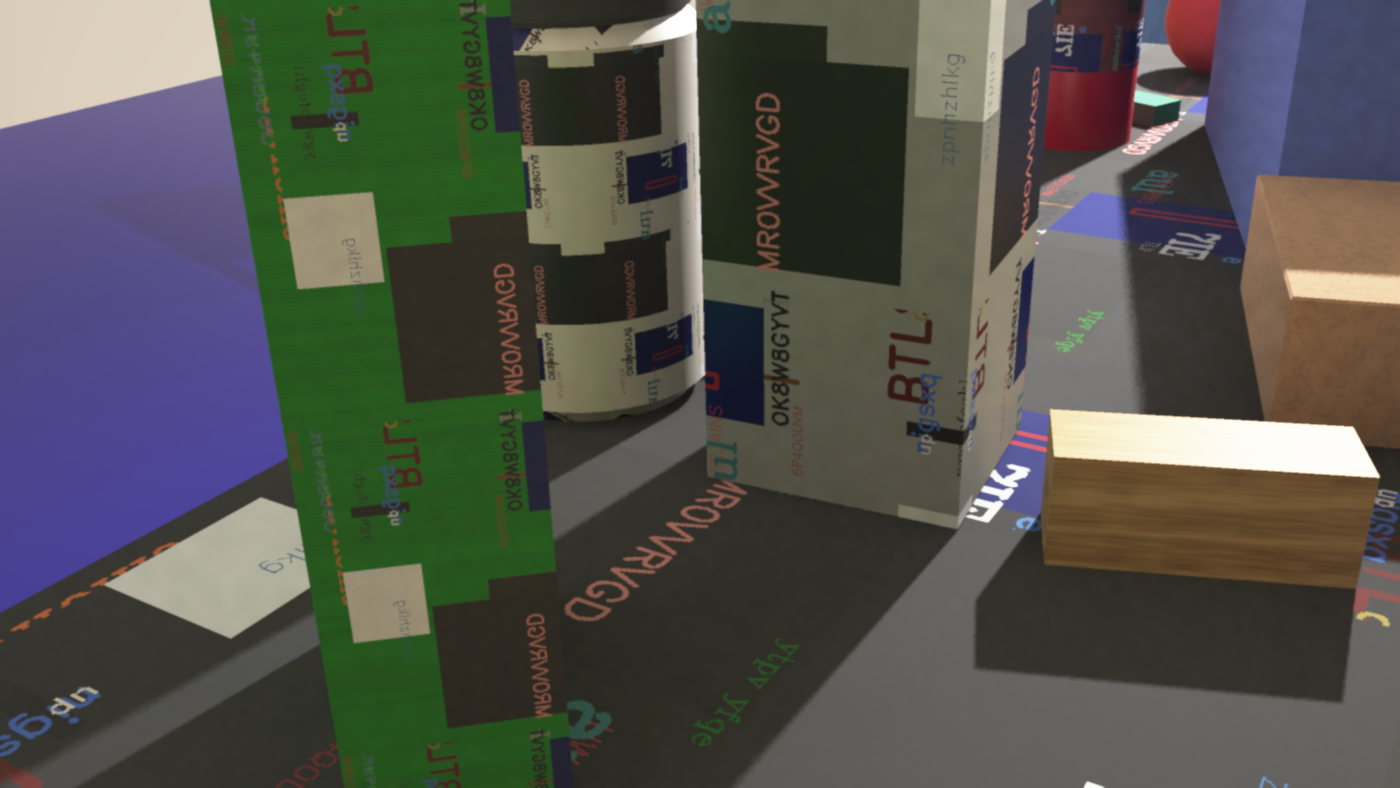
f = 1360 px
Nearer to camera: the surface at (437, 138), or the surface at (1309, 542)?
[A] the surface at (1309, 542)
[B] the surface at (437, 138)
[B] the surface at (437, 138)
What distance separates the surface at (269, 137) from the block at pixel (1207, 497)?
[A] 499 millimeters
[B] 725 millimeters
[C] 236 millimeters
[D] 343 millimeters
[C] 236 millimeters
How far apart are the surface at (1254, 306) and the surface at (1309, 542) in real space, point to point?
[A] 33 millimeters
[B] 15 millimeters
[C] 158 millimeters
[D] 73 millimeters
[C] 158 millimeters
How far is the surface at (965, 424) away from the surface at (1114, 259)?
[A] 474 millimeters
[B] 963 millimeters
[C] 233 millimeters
[C] 233 millimeters
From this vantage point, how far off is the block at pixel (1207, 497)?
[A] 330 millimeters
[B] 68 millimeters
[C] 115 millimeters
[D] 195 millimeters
[A] 330 millimeters
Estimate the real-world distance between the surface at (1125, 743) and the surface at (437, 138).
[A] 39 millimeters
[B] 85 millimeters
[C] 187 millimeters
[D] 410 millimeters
[C] 187 millimeters
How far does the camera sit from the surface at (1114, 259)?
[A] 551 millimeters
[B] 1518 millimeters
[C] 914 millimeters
[A] 551 millimeters
